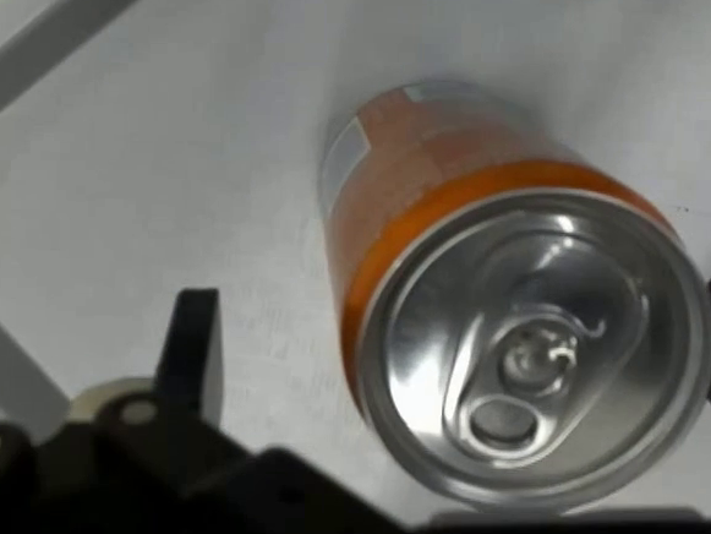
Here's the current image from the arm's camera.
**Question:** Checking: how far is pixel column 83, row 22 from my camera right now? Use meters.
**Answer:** 0.209 m.

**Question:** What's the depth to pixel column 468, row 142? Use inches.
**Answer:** 6.1 in.

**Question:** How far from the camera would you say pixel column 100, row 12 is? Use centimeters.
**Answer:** 21.0 cm.

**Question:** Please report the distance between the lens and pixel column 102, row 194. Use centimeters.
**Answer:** 22.8 cm.

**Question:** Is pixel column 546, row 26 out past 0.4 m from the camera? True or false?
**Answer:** False.

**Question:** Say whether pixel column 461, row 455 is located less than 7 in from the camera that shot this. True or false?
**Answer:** True.

